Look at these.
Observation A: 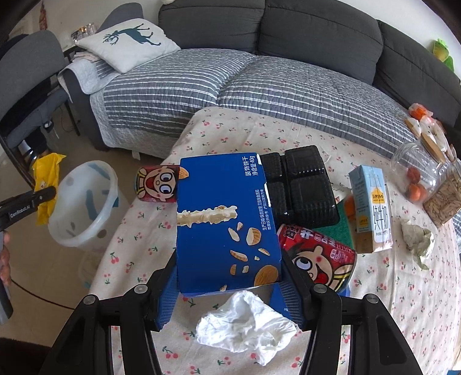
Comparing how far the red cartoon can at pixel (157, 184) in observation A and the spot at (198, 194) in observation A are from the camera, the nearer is the spot at (198, 194) in observation A.
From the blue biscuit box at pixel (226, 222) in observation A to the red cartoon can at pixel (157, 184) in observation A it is 14.9 cm.
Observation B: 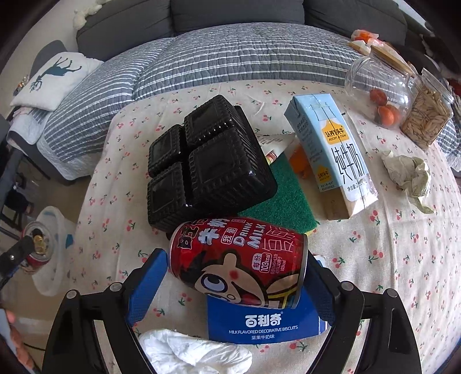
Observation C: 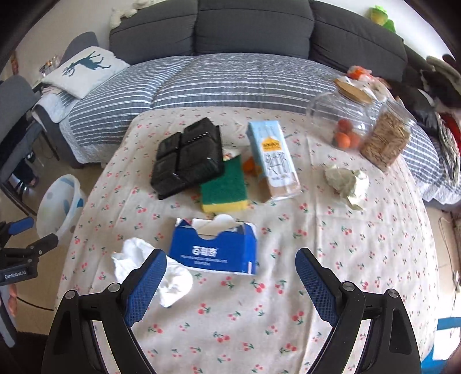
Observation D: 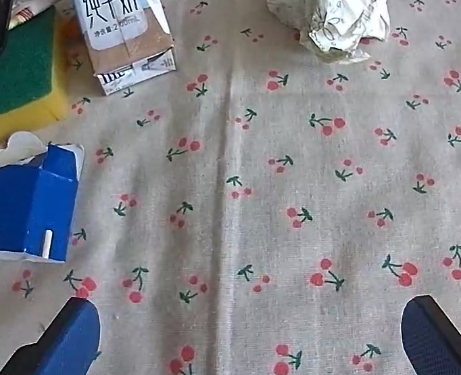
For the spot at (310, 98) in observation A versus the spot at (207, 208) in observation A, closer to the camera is the spot at (207, 208) in observation A.
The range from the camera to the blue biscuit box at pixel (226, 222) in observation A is 10.6 cm.
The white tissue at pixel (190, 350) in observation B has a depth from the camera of 8.8 cm.
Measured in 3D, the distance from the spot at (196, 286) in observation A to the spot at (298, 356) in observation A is 16.0 cm.
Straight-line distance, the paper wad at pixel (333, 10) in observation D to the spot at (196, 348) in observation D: 18.0 cm.
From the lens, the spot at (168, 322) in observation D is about 18.2 cm away.
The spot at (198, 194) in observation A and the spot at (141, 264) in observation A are 15.1 cm apart.
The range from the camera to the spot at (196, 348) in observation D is 17.5 cm.
